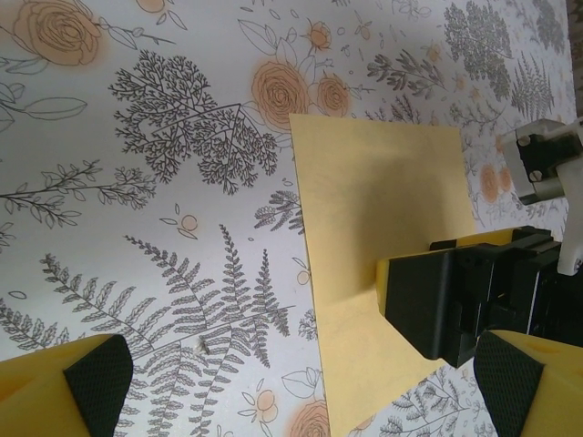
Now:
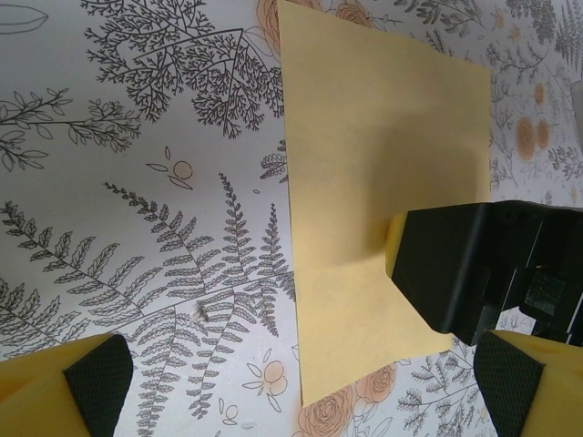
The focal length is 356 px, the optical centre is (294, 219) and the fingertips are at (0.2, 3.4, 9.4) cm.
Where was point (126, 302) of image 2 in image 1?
[139, 338]
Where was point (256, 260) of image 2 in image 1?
[250, 299]
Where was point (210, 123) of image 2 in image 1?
[213, 182]
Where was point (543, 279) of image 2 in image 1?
[500, 309]
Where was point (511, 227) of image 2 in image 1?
[471, 269]
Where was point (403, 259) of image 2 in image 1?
[391, 299]
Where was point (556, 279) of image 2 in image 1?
[508, 309]
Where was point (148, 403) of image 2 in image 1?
[155, 429]
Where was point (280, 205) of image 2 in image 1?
[271, 250]
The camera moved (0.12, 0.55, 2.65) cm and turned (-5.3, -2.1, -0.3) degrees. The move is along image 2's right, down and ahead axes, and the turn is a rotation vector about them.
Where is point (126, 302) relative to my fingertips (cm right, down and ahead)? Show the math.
Same point in image 1: (139, 338)
Lens distortion: small
With the camera's turn undone = (139, 338) rotated by (5.3, 2.1, 0.3) degrees = (158, 300)
Shift in x = 158 - 126 = 32 px
Pixels from centre = 158 - 294 = -136 px
Depth = (focal length × move right - pixels from centre × move ahead) / shift = (356 × 0.12 - (-136) × 2.65) / 32 = (42.72 - (-360.4)) / 32 = 403.12 / 32 = 12.6 cm
Right of the camera = (x - centre x) × depth / focal length = (126 - 294) × 12.6 / 356 = -5.9 cm
Down from the camera = (y - centre y) × depth / focal length = (302 - 219) × 12.6 / 356 = 2.9 cm
From the fingertips = (right, down, depth) - fingertips = (-5.9, 2.9, 12.6) - (0.2, 3.4, 9.4) = (-6.1, -0.5, 3.2) cm
If I closed now, would that point be between the fingertips? no
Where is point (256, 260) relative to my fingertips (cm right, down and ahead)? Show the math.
Same point in image 1: (250, 299)
Lens distortion: small
With the camera's turn undone = (250, 299) rotated by (5.3, 2.1, 0.3) degrees = (263, 265)
Shift in x = 263 - 256 = 7 px, too small to triangulate
Depth by eye ≈ 15.9 cm
Right of the camera = (x - centre x) × depth / focal length = (256 - 294) × 15.9 / 356 = -1.7 cm
Down from the camera = (y - centre y) × depth / focal length = (260 - 219) × 15.9 / 356 = 1.8 cm
From the fingertips = (right, down, depth) - fingertips = (-1.7, 1.8, 15.9) - (0.2, 3.4, 9.4) = (-1.9, -1.6, 6.5) cm
If I closed now, would that point be between the fingertips? no
